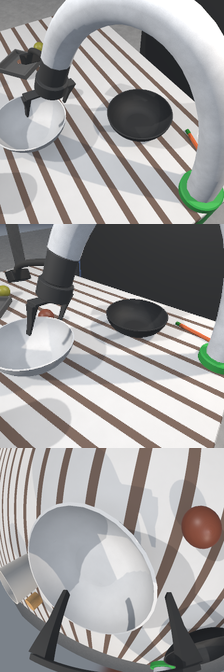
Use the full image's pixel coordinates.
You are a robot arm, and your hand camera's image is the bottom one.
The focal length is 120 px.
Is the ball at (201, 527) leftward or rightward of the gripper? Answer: Right.
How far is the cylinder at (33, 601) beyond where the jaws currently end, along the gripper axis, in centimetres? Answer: 5.3 centimetres.
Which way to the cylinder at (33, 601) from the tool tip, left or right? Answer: Left.
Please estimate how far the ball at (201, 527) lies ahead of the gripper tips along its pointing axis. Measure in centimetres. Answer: 1.5 centimetres.
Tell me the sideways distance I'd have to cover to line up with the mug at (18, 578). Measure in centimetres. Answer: Left by 19.9 centimetres.
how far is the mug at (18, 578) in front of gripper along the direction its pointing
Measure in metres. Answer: 0.034 metres.
